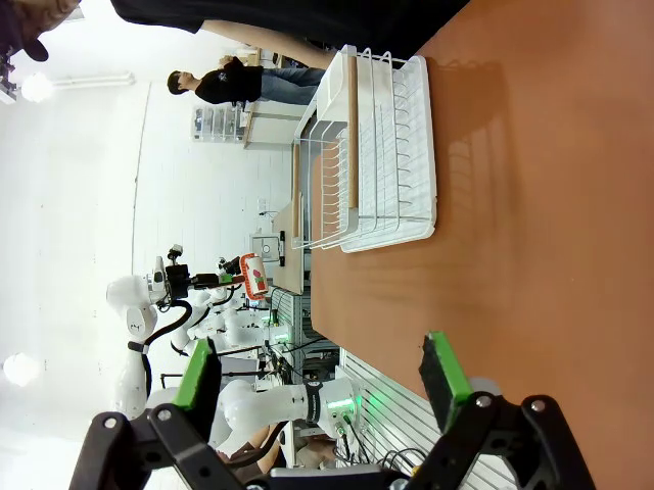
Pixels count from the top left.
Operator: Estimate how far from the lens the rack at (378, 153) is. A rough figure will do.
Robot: 81 cm.
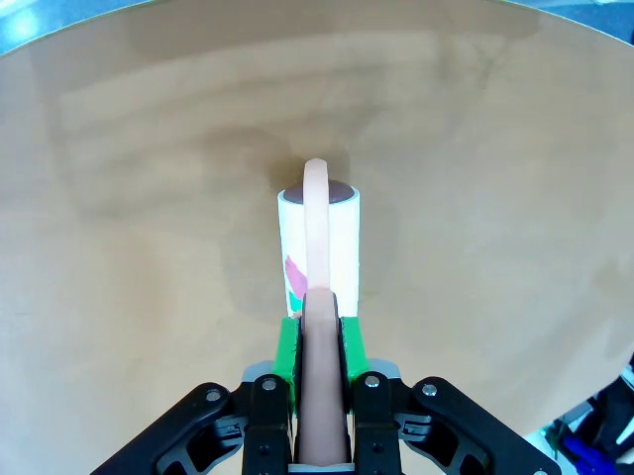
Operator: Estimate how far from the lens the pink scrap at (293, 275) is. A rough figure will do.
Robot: 17 cm.
